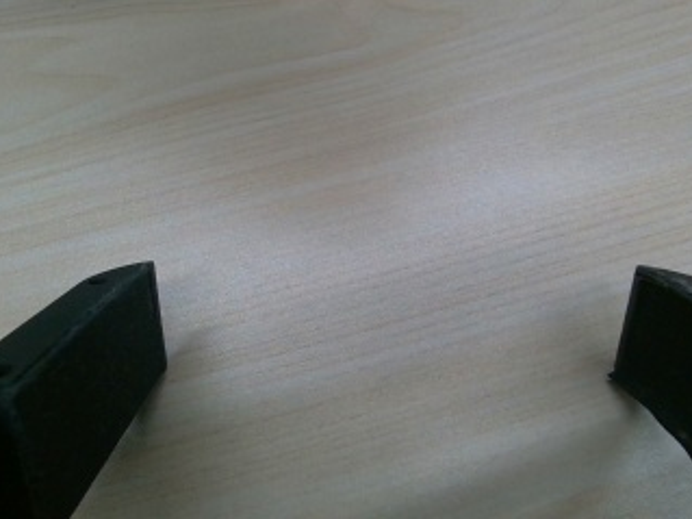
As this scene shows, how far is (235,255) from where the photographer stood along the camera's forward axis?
113mm

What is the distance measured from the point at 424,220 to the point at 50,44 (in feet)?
0.42

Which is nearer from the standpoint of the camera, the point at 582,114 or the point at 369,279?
the point at 369,279

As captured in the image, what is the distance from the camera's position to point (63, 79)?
0.14m

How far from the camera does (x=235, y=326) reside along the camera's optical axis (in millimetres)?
105

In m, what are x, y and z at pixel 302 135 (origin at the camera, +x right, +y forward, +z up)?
(-0.012, 0.128, 0.034)

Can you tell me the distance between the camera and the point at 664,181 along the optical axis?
120 millimetres

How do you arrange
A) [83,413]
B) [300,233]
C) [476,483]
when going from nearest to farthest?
[83,413] < [476,483] < [300,233]

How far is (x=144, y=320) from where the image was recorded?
3.18 inches

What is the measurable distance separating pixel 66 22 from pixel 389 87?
4.17 inches

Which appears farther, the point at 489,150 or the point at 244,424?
the point at 489,150

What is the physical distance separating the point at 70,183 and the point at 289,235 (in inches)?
2.37

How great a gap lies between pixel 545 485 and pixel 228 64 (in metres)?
0.14

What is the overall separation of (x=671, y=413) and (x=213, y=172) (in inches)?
4.35

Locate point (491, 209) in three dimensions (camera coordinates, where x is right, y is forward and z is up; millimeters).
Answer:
(36, 117, 12)

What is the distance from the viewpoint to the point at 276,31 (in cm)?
14.7

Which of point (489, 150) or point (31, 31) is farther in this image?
point (31, 31)

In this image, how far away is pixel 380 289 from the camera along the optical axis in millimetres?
109

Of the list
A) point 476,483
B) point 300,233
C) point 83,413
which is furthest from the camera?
point 300,233

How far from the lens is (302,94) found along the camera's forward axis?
13.5 centimetres

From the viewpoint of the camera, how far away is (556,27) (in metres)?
0.15

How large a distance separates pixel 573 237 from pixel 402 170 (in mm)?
45

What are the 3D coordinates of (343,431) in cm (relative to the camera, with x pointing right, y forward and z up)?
(0.0, 9.5, -3.5)
